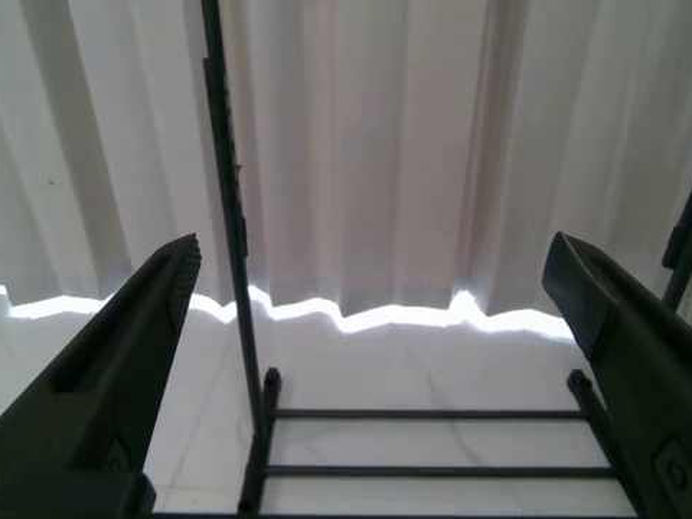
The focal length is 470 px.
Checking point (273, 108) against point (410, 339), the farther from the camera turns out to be point (410, 339).
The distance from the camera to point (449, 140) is 103 cm.
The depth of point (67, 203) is 115 cm.
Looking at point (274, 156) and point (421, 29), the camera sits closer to point (421, 29).
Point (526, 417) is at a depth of 103 cm.
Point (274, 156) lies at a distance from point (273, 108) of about 11 cm.
